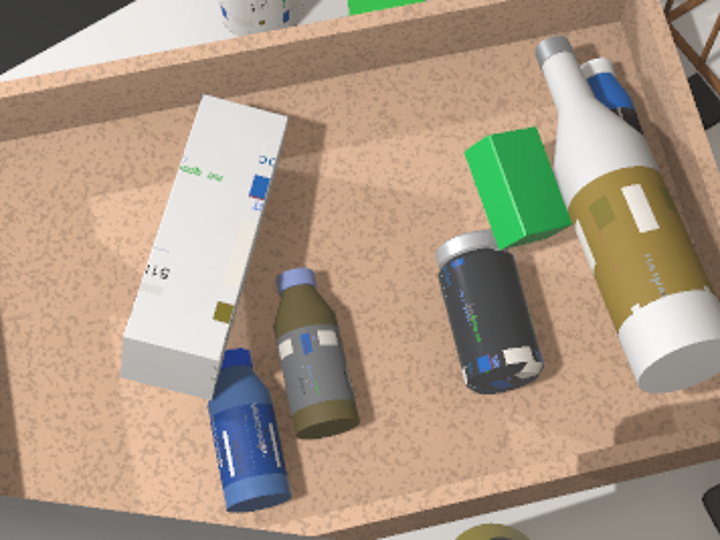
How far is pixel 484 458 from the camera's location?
1.078 m

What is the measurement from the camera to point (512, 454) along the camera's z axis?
1079mm

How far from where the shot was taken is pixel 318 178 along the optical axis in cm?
116.1

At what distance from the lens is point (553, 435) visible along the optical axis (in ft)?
3.554

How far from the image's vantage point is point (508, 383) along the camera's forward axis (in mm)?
1067

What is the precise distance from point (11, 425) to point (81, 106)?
260 mm

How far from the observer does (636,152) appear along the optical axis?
1.044 meters

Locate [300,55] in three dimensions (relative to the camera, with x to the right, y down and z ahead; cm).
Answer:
(-4.9, -17.5, 114.6)

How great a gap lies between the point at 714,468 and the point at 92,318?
49.8 centimetres

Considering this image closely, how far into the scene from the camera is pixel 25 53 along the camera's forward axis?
2165mm

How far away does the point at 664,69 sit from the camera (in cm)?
111.6

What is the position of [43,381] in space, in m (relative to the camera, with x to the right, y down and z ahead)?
(-0.244, 0.085, 1.104)

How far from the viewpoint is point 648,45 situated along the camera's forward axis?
114.5 cm

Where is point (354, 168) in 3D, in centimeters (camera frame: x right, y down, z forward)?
(-0.4, -8.4, 116.3)
